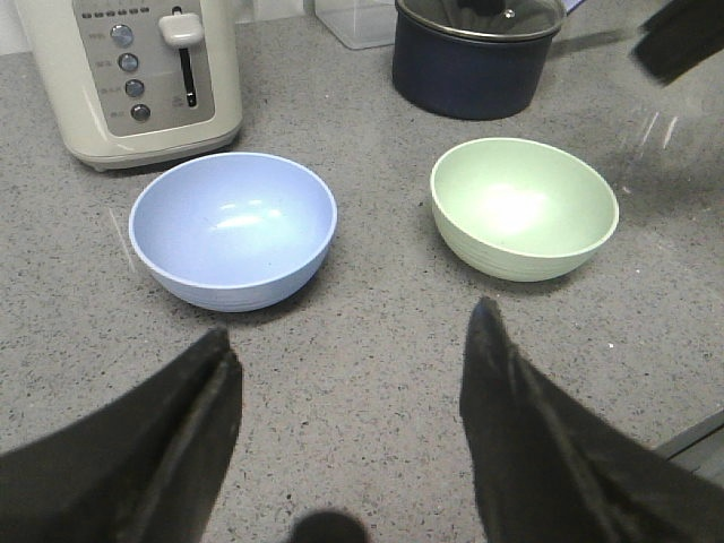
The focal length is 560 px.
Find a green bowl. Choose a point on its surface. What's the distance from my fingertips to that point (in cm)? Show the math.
Where the fingertips would meet: pixel (360, 407), depth: about 11.6 cm
Green bowl: pixel (522, 208), depth: about 46.1 cm
Forward = object depth - fingertip depth = 46.1 - 11.6 = 34.5 cm
Right of the fingertips: about 13.2 cm
Down from the fingertips: about -6.6 cm
Total distance = sqrt(forward^2 + right^2 + down^2) = sqrt(34.5^2 + 13.2^2 + (-6.6)^2) = 37.5 cm
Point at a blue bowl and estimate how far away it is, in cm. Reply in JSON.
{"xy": [232, 229], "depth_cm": 42.0}
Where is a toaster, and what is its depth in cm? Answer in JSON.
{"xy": [139, 74], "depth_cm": 41.2}
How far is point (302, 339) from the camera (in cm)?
36.9
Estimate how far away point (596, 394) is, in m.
0.353
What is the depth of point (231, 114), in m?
0.477
